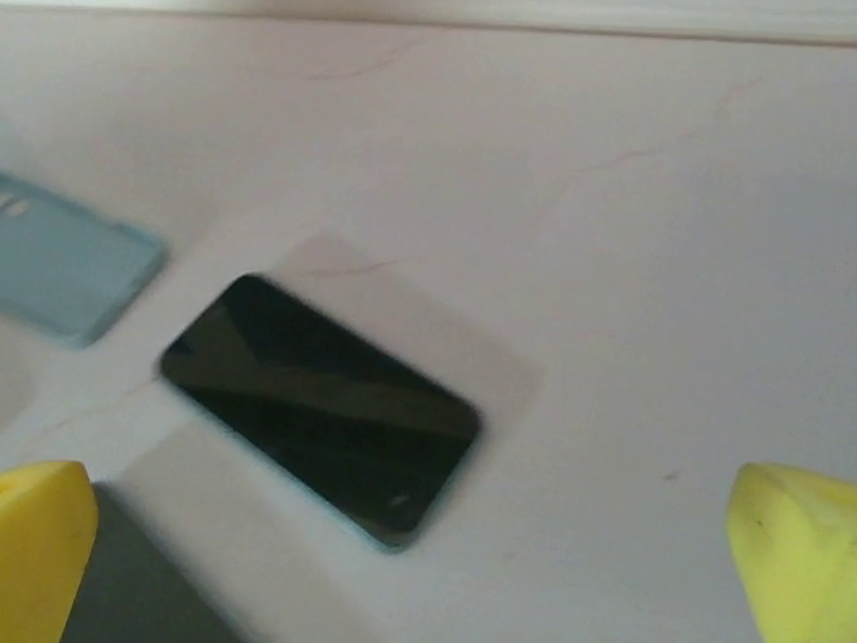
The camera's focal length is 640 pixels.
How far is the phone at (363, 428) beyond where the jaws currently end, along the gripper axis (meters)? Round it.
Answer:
0.14 m.
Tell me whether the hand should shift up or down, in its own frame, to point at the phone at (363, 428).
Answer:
Down.
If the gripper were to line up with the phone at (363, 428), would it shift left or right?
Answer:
Left.
